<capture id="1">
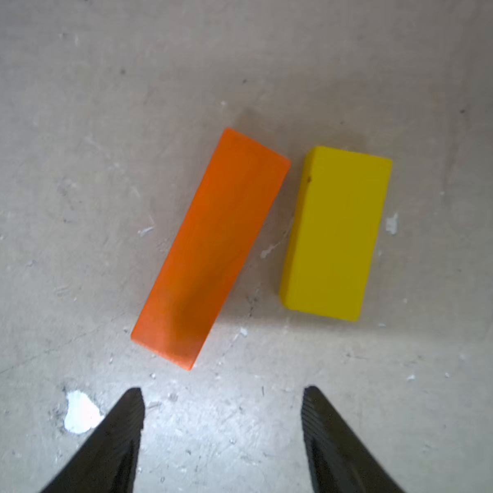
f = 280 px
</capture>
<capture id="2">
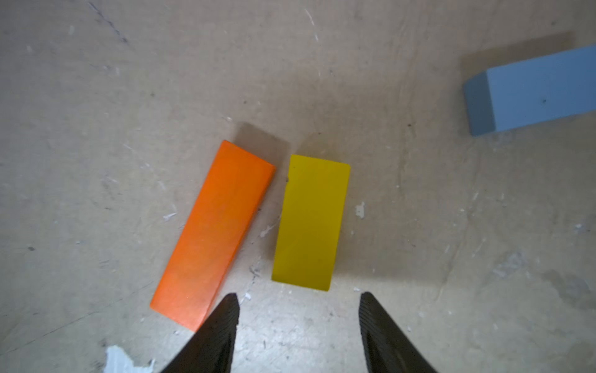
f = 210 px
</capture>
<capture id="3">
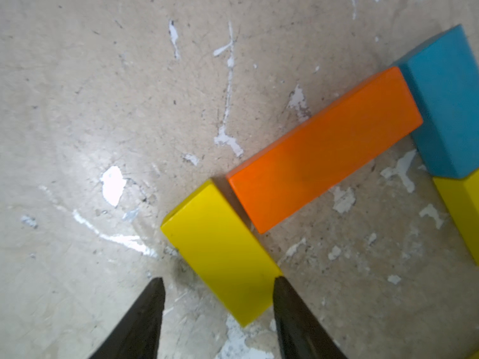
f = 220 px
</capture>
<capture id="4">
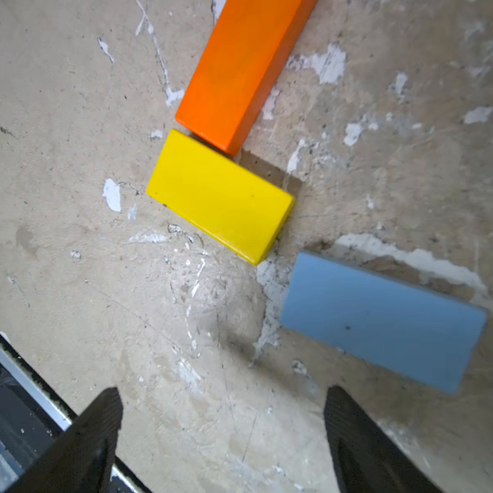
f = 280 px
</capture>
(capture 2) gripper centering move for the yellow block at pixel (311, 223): right 0.7 cm, up 2.6 cm
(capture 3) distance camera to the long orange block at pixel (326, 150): 9.6 cm
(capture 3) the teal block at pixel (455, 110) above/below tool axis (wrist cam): up 6.6 cm
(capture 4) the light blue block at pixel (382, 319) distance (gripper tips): 6.2 cm
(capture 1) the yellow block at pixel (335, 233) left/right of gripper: right
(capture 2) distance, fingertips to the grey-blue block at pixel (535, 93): 14.6 cm
